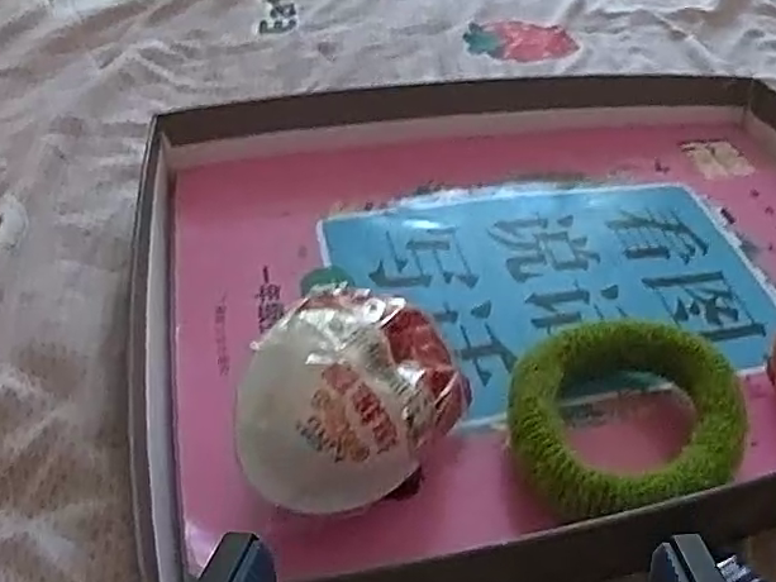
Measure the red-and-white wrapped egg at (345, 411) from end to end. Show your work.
True size ≈ 5.3 cm
Edge pixels: (269, 327), (408, 481)
Size in pixels = √((408 - 269)² + (481 - 327)²) = 207 px
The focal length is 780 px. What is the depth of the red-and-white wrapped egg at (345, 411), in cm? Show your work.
Depth = focal length × true size / size in pixels = 780 × 5.3 / 207 = 20.0 cm
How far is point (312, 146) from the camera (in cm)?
33.9
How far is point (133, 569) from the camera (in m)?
0.20
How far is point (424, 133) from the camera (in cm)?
35.2
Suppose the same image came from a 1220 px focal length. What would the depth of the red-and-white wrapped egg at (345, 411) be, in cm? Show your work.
Depth = focal length × true size / size in pixels = 1220 × 5.3 / 207 = 31.2 cm
